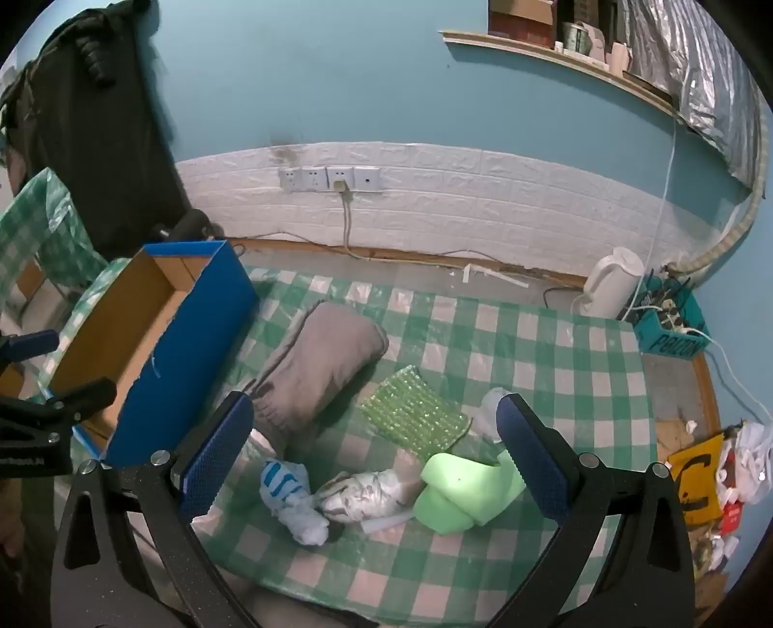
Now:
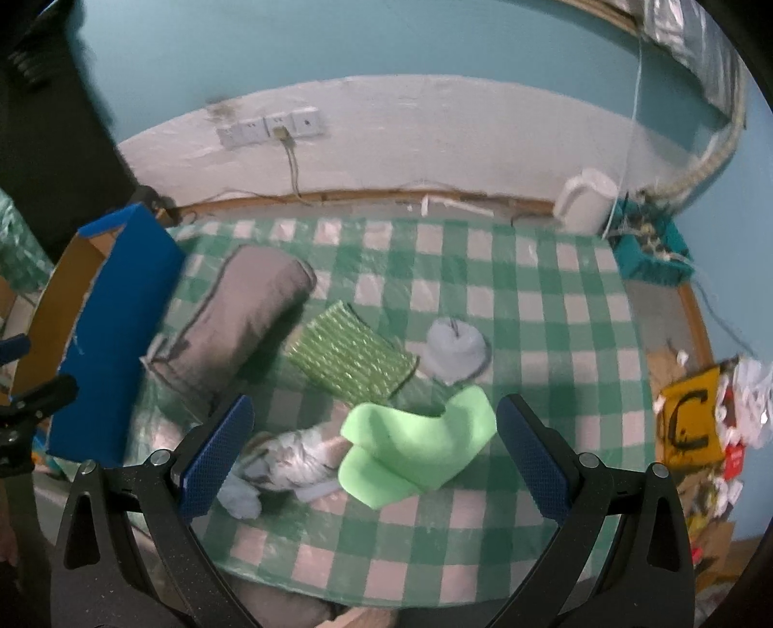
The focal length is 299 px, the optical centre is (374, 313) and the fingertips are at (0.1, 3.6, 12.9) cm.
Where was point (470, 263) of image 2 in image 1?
[518, 341]
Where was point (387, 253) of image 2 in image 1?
[450, 326]
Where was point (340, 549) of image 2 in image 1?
[393, 574]
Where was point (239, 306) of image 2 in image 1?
[322, 359]
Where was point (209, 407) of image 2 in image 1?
[286, 445]
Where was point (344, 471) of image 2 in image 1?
[418, 507]
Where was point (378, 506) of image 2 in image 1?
[431, 539]
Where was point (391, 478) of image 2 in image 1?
[456, 513]
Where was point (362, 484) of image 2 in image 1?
[432, 518]
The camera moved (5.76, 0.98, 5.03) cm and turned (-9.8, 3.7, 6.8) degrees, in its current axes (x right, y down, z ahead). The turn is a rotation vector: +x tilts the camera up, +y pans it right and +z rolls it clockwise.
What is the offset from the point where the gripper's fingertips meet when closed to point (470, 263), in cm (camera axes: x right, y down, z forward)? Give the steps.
Same point in image 1: (518, 341)
Lens distortion: too large to triangulate
Estimated depth: about 31.8 cm
Right of the camera: about 10.7 cm
Down from the camera: about -5.5 cm
Offset = (right, down, depth) - fingertips = (10.7, -5.5, 31.8) - (0.1, 3.6, 12.9) = (10.6, -9.1, 18.9) cm
Would the fingertips close on that exact spot? no
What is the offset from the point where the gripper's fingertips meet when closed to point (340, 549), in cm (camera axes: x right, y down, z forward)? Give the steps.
Same point in image 1: (393, 574)
Lens distortion: too large to triangulate
Estimated depth: about 18.5 cm
Right of the camera: about -2.8 cm
Down from the camera: about 19.2 cm
Offset = (right, down, depth) - fingertips = (-2.8, 19.2, 18.5) - (0.1, 3.6, 12.9) = (-2.9, 15.6, 5.6) cm
Would the fingertips close on that exact spot? no
